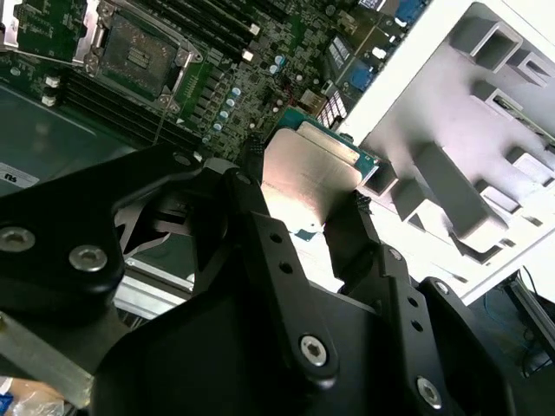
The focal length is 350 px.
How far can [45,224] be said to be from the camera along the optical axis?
6.5cm

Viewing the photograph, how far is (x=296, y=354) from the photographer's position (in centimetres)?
5.9

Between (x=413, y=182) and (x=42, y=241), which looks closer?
(x=42, y=241)

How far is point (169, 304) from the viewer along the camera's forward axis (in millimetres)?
540

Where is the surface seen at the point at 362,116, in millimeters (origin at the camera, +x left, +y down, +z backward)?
(-47, -48, -185)

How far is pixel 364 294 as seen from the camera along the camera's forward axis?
0.107 m

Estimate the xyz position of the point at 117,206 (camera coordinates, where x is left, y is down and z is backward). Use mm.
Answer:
(36, 0, -78)

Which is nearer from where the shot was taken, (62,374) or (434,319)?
(62,374)

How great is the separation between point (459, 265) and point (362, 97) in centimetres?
38.1

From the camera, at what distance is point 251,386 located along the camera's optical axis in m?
0.059

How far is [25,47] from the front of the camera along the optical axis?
1.026 feet

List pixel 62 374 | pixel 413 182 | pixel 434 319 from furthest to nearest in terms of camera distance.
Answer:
pixel 413 182, pixel 434 319, pixel 62 374

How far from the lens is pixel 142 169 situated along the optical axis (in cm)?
9.2

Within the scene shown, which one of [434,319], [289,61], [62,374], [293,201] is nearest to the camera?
[62,374]

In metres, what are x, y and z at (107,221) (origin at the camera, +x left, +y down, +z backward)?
(0.036, 0.003, -0.073)

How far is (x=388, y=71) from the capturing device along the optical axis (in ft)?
0.564

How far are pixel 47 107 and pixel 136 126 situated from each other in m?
0.087

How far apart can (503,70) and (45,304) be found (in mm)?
393

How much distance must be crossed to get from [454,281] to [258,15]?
16.83 inches

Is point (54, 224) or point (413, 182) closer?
point (54, 224)

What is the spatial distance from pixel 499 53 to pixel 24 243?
1.144 ft

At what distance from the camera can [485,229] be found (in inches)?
9.99

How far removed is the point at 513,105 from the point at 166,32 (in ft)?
1.056
